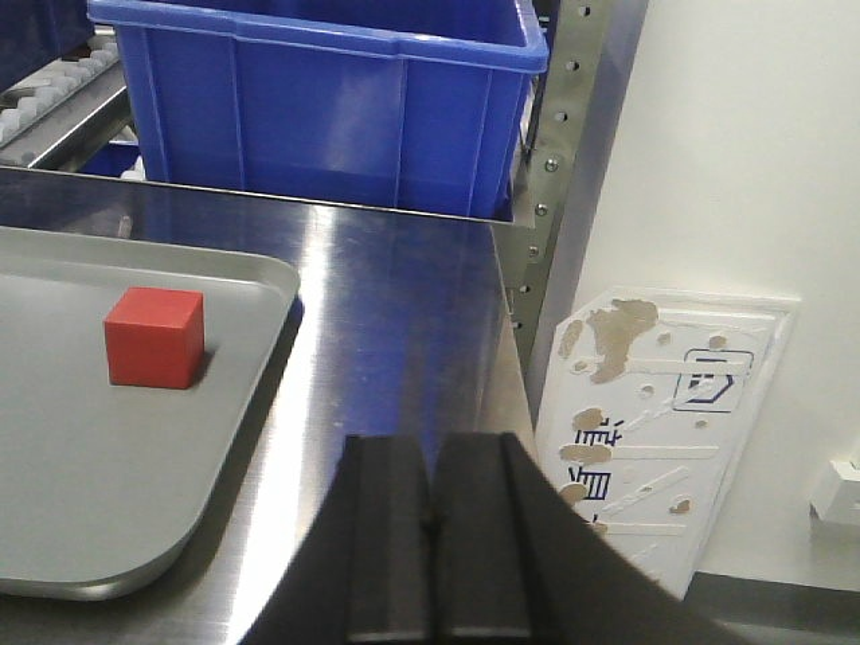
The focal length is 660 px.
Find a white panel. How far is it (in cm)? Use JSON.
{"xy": [672, 418], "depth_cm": 92.8}
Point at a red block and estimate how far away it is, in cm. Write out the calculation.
Pixel: (155, 337)
Opposite edges: (150, 387), (156, 288)
Span in pixels = sqrt((156 - 150)^2 + (387 - 288)^2) = 99 px
Physical span: about 4.7 cm
Depth = focal length * physical span / span in pixels = 660 * 4.7 / 99 = 31.3 cm
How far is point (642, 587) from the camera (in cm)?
7.3
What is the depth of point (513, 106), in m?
0.533
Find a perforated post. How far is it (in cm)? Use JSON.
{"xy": [565, 161], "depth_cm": 69.7}
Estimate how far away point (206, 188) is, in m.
0.567
